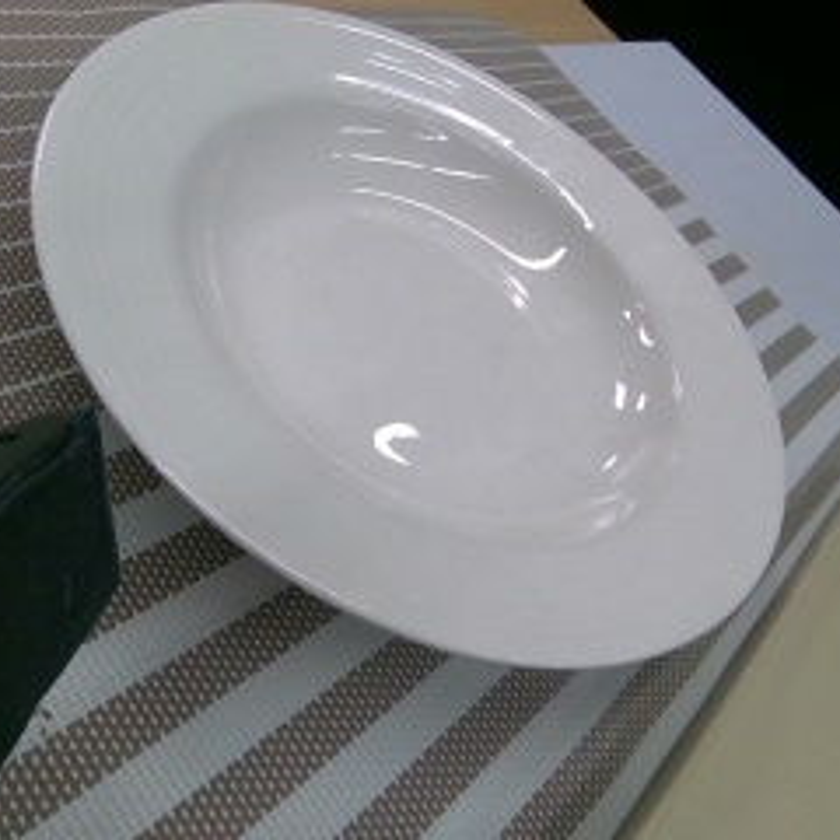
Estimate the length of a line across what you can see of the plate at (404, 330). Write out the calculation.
Actual size ~ 19.6 cm
Edge pixels: (69, 85), (743, 591)
Size in pixels = sqrt((743 - 69)**2 + (591 - 85)**2) = 843 px
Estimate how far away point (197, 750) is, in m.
0.142
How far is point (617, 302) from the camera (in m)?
0.251
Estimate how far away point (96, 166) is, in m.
0.165
